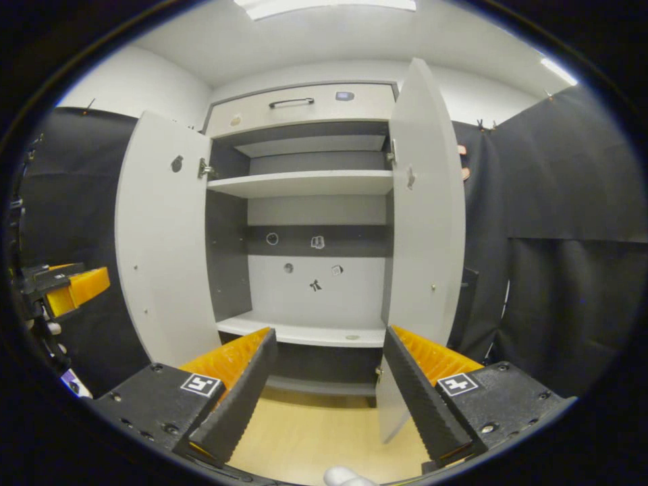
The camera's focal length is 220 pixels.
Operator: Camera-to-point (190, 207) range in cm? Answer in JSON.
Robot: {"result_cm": 44.4}
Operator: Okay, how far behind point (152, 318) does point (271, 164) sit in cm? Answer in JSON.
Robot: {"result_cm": 47.0}
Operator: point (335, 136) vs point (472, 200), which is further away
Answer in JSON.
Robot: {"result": "point (472, 200)"}
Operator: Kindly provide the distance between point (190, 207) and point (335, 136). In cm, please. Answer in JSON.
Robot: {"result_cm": 44.9}
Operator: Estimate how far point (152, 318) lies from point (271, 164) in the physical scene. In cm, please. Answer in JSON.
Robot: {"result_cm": 70.9}
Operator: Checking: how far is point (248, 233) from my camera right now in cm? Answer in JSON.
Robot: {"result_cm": 82.7}
